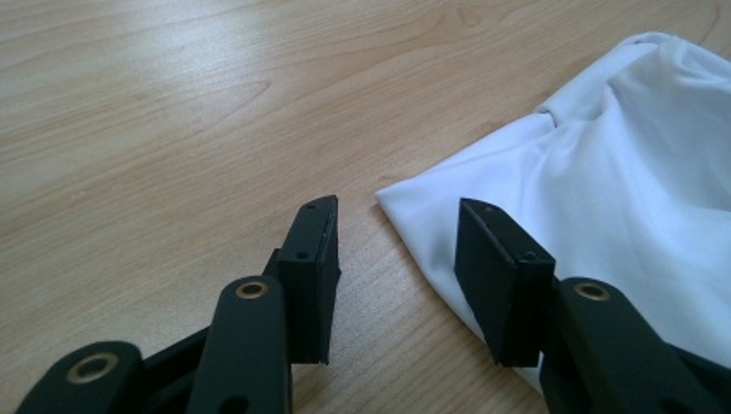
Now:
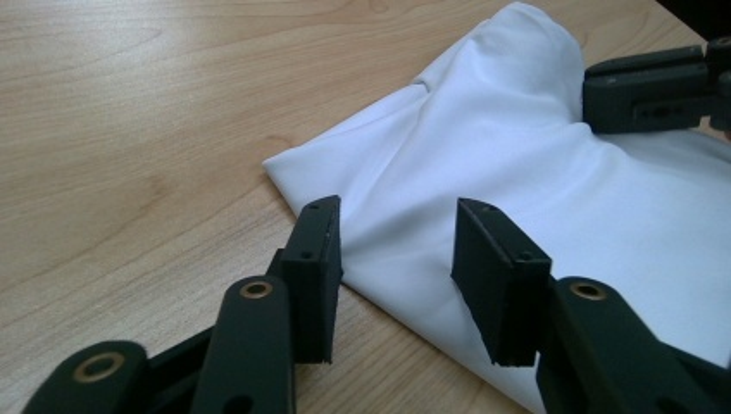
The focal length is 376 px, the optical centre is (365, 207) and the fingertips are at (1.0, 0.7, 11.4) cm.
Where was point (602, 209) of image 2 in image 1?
out of view
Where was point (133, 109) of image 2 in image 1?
[255, 163]
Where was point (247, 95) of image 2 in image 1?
[355, 136]
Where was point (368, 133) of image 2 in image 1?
[482, 165]
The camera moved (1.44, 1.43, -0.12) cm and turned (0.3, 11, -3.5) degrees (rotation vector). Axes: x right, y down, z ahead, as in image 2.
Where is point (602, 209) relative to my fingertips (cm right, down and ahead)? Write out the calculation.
Match in image 1: out of view, so can't triangulate
Estimated depth ~ 12.4 cm
Right of the camera = (x - centre x) * depth / focal length = (602 - 365) * 12.4 / 376 = 7.8 cm
Down from the camera = (y - centre y) * depth / focal length = (209 - 207) * 12.4 / 376 = 0.1 cm
Offset = (right, down, depth) - fingertips = (7.8, 0.1, 12.4) - (1.0, 0.7, 11.4) = (6.8, -0.6, 1.0) cm
Is that point where the fingertips would close? no
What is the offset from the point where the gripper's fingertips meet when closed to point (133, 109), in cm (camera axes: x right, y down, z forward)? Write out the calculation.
Match in image 1: (255, 163)
Lens distortion: small
With the camera's turn undone = (255, 163) rotated by (-0.3, -11, 3.5) degrees = (174, 152)
Disparity in y = 152 - 109 = 43 px
Pixels from centre = 152 - 207 = -55 px
Depth = (focal length * move down - pixels from centre * move ahead) / disparity = (376 * 1.43 - (-55) * (-0.12)) / 43 = (537.68 - 6.6) / 43 = 531.08 / 43 = 12.4 cm
Right of the camera = (x - centre x) * depth / focal length = (133 - 365) * 12.4 / 376 = -7.7 cm
Down from the camera = (y - centre y) * depth / focal length = (109 - 207) * 12.4 / 376 = -3.2 cm
Offset = (right, down, depth) - fingertips = (-7.7, -3.2, 12.4) - (1.0, 0.7, 11.4) = (-8.7, -3.9, 1.0) cm
Is that point where the fingertips would close? no
